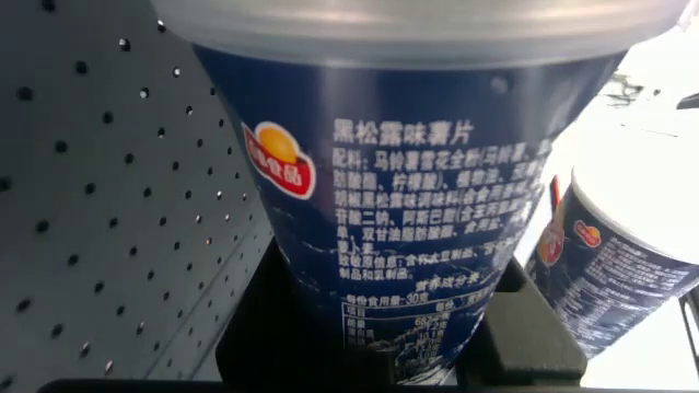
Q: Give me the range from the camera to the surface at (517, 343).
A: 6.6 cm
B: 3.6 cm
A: A: 6.6 cm
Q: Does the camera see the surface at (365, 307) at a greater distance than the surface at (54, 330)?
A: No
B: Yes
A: A: No
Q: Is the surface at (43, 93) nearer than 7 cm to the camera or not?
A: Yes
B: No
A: B: No
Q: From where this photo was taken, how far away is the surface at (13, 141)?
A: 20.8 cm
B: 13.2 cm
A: B: 13.2 cm
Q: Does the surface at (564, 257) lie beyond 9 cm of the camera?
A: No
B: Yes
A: B: Yes
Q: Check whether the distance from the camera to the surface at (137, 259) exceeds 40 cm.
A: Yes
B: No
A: B: No
